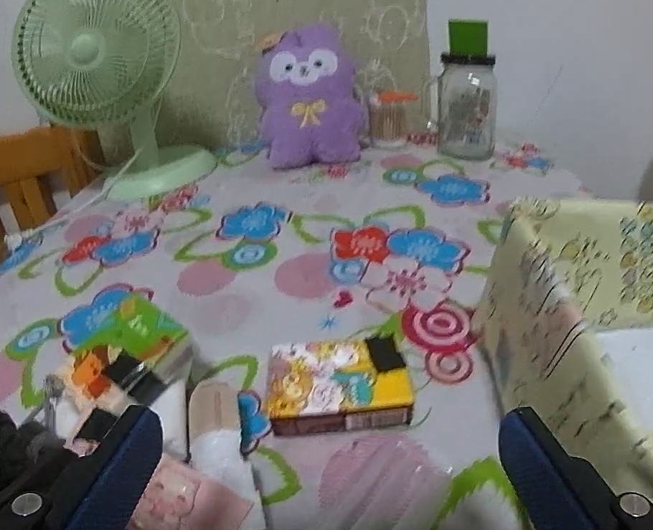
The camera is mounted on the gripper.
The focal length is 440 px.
Q: how much further is pixel (321, 48) than pixel (439, 379) from the cam
Use cm. Digits only.
A: 32.0
Q: the camera and pixel (248, 41) less than 100 centimetres apart? Write 1 for yes and 0 for no.
A: 1
Q: How far off is pixel (297, 401) from whoever took this picture? Use cm. Digits only.
A: 21.1
Q: Which one is closer to the lens, pixel (365, 479) or pixel (347, 290), in this image?
A: pixel (365, 479)
